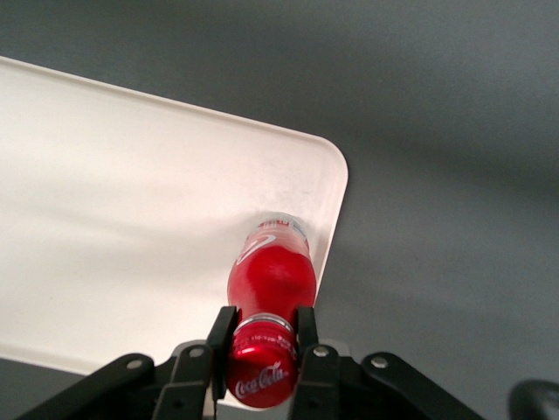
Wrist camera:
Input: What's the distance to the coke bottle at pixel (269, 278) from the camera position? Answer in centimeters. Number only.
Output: 16.0
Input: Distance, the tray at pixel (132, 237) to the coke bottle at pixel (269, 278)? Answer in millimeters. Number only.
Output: 199
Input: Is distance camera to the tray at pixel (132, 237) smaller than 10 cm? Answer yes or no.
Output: No.
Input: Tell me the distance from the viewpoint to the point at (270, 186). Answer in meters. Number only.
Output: 0.307
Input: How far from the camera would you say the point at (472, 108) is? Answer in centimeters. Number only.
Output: 30.6
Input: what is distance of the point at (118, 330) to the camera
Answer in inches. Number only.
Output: 12.5
